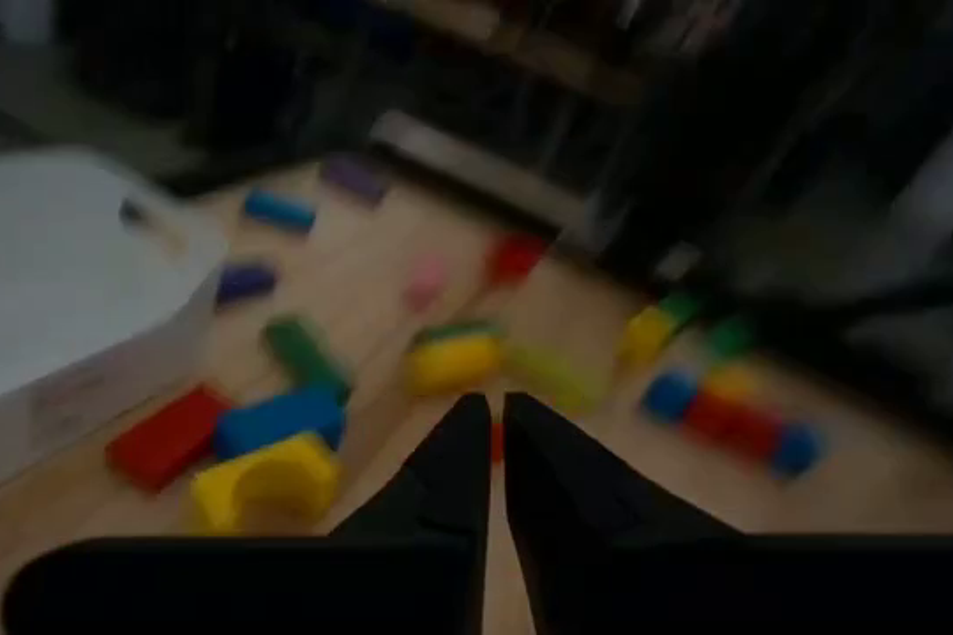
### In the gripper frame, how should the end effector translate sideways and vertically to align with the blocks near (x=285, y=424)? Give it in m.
It's 0.096m left and 0.098m down in the gripper's frame.

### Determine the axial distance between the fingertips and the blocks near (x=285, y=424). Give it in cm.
16.9cm along the approach axis.

